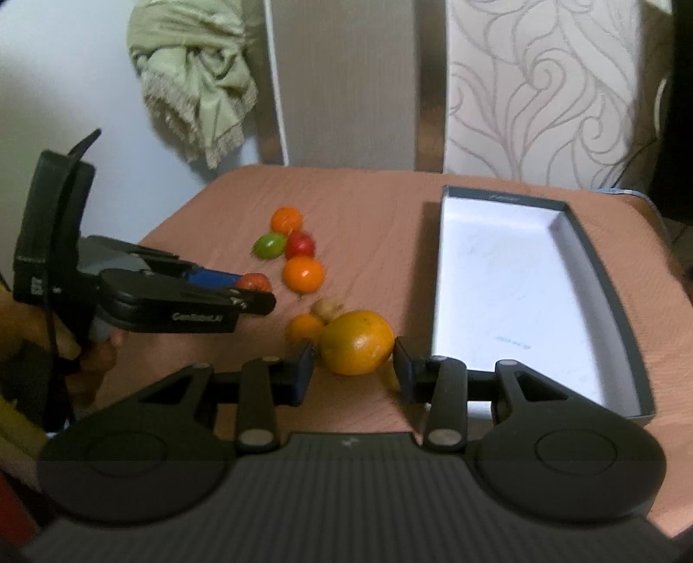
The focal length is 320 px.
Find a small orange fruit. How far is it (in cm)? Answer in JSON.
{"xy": [302, 274], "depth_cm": 29.1}
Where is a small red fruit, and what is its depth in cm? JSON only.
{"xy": [299, 243], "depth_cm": 33.0}
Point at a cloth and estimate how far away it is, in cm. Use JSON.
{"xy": [186, 46], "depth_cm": 42.2}
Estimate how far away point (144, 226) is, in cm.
59.6
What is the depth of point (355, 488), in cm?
4.3
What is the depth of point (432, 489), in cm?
4.2
